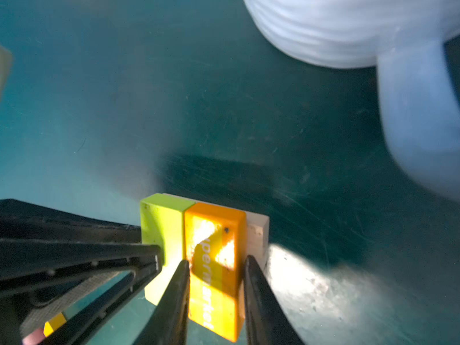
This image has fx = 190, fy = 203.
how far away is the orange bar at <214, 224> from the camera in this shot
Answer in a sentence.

The orange bar at <214, 224> has a depth from the camera of 0.089 metres.

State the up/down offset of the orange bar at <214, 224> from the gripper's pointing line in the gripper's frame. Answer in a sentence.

For the arm to point straight at the orange bar at <214, 224>, its up/down shift in the gripper's own frame is 0.022 metres up.

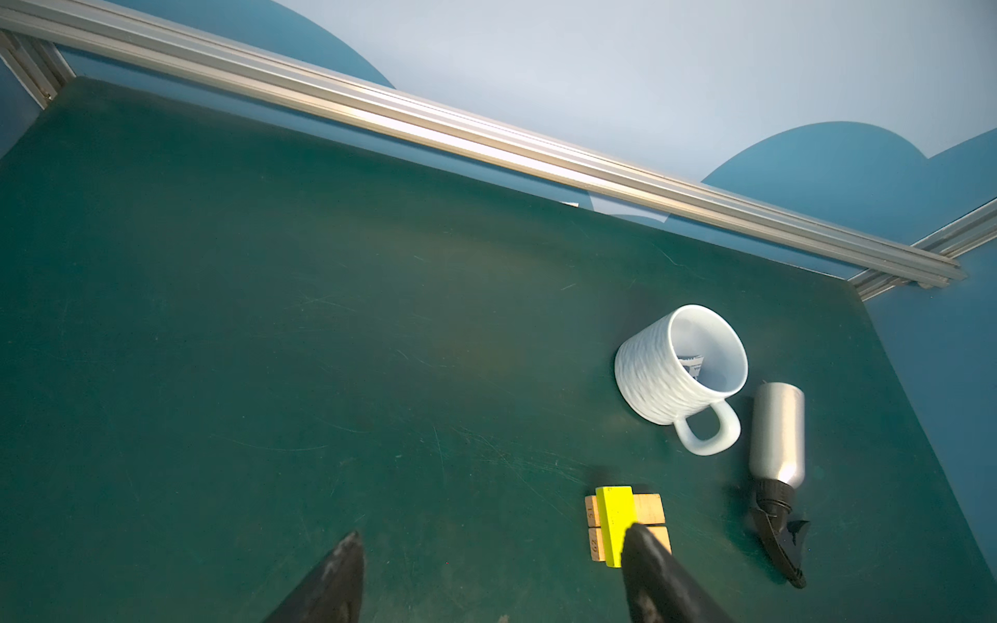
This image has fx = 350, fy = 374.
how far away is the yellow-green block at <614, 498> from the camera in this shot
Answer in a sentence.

The yellow-green block at <614, 498> has a depth from the camera of 0.313 metres.

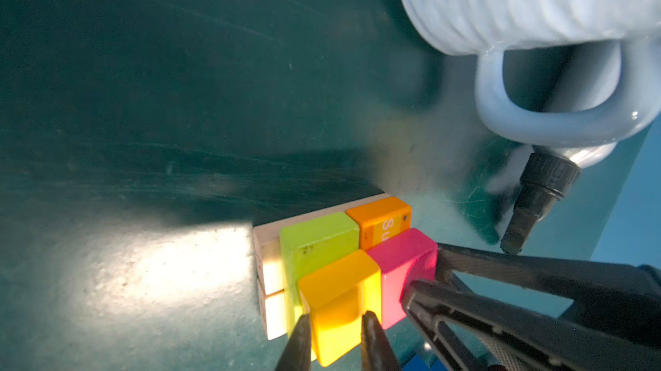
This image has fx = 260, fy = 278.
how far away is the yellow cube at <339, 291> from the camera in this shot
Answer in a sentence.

The yellow cube at <339, 291> has a depth from the camera of 0.097 metres.

